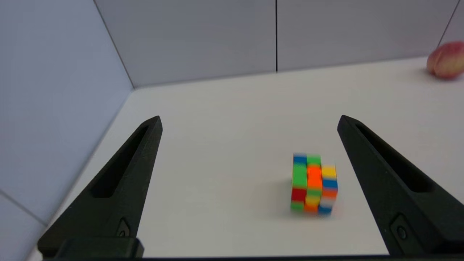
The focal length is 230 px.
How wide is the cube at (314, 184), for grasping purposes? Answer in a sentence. Width-wise, the cube at (314, 184) comes in at 5.5 cm.
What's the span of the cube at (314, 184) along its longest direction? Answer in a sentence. Along its longest axis, the cube at (314, 184) measures 8.0 cm.
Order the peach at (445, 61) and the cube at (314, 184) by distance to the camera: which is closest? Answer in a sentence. Of the peach at (445, 61) and the cube at (314, 184), the lower depth value goes to the cube.
